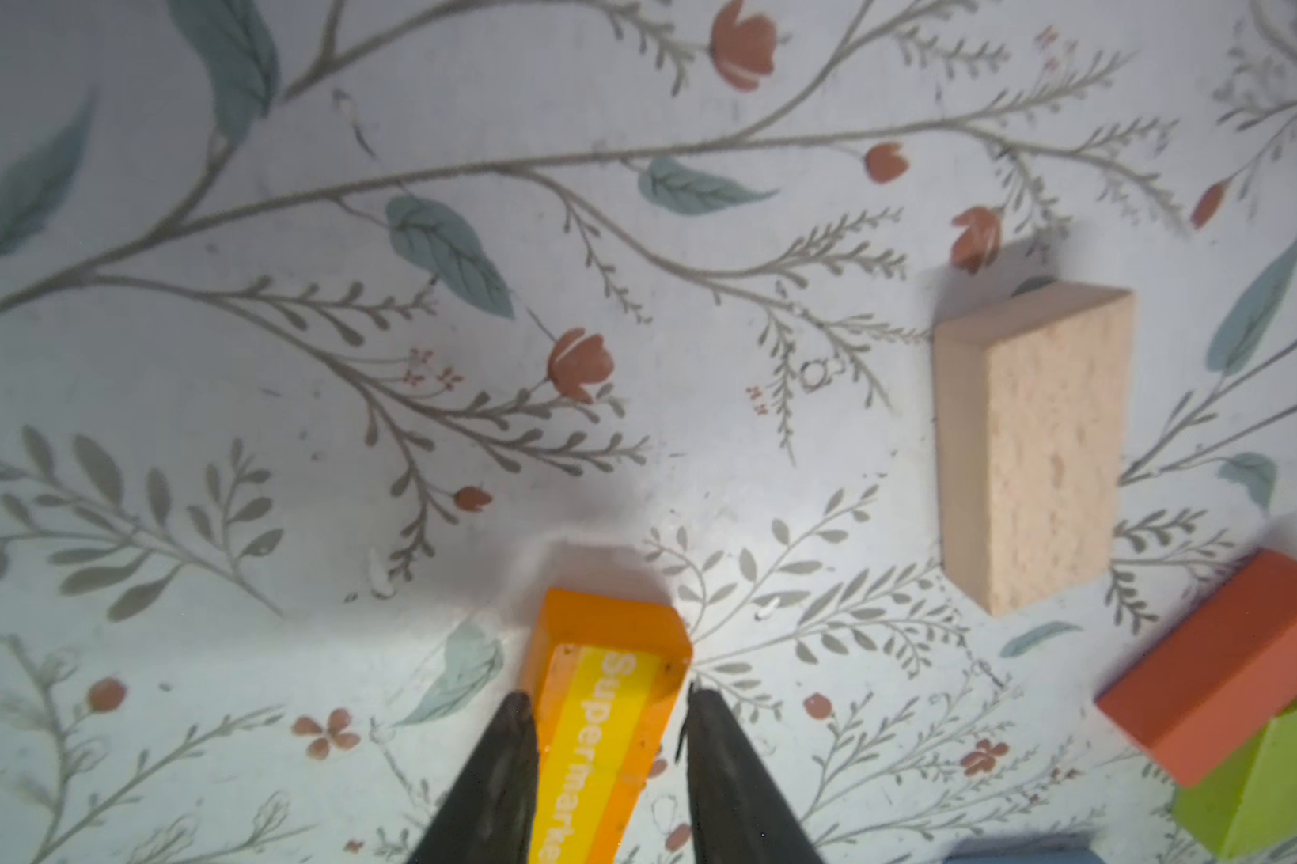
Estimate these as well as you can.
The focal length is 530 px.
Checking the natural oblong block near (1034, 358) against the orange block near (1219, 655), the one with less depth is the natural oblong block.
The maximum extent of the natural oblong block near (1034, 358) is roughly 6 cm.
